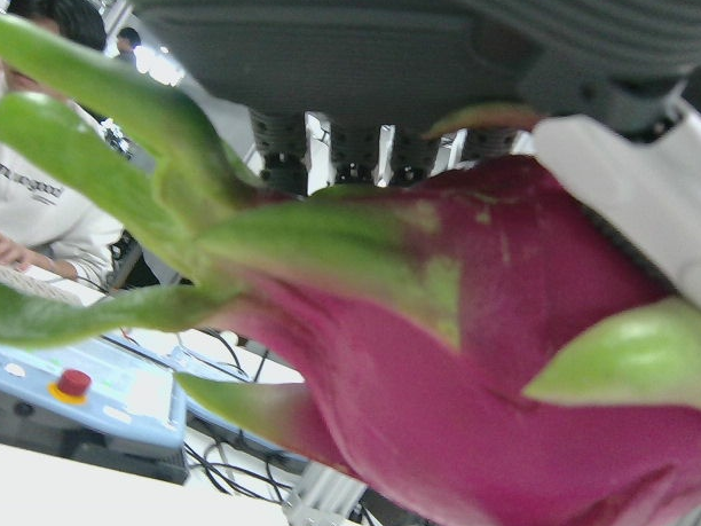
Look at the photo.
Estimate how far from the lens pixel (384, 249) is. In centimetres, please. Close to 9.5 cm.
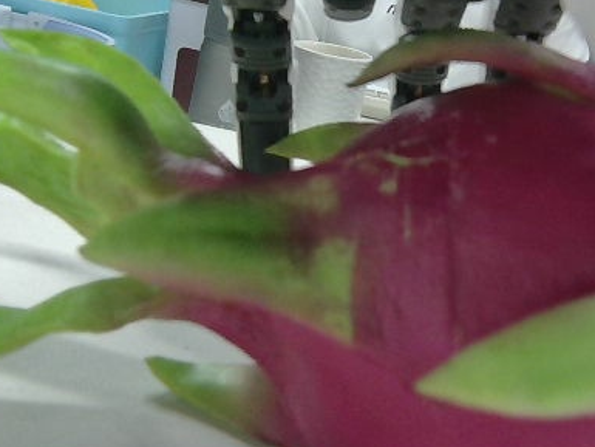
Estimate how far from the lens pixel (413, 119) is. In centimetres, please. Close to 12.3 cm.
